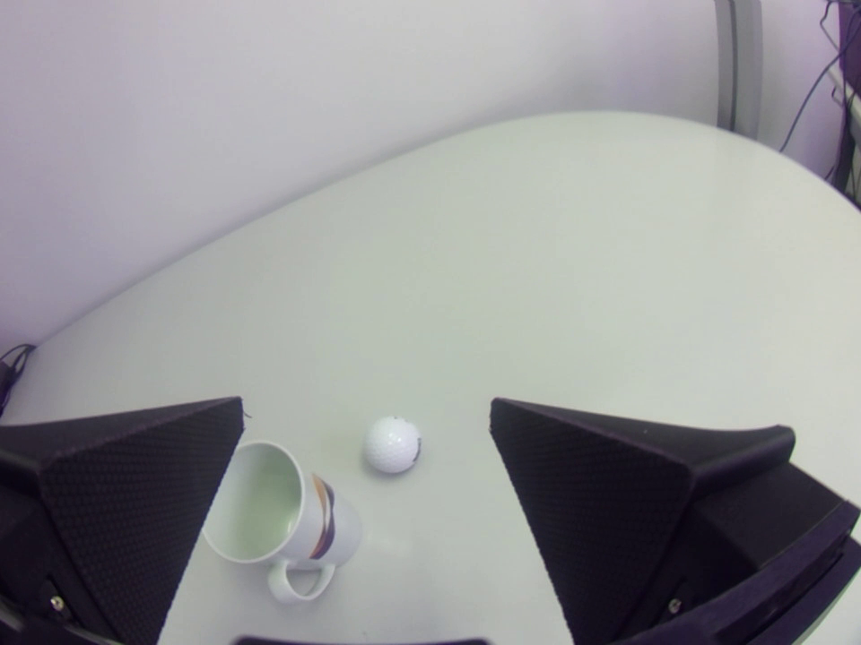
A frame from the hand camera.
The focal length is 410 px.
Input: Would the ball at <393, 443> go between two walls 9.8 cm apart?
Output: yes
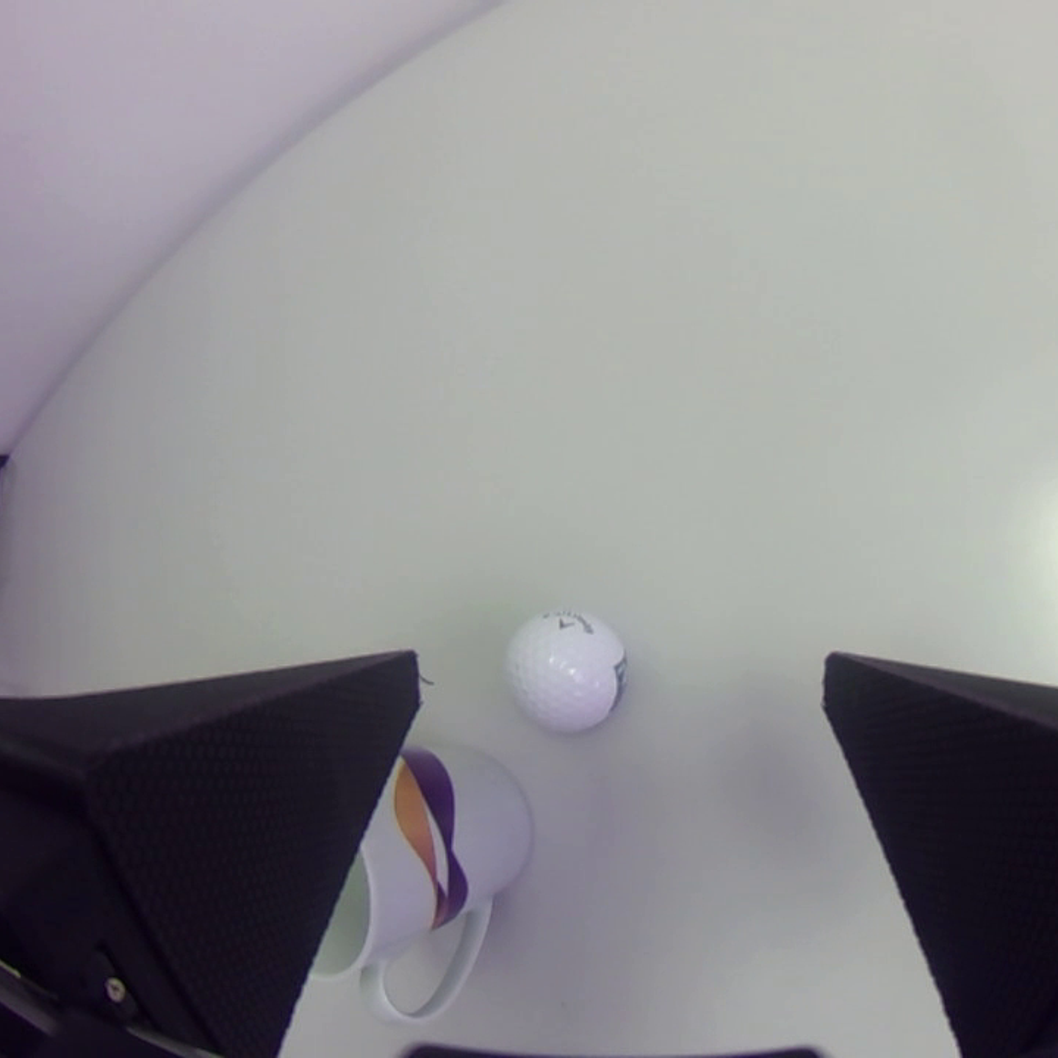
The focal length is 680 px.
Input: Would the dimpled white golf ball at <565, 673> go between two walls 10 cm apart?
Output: yes
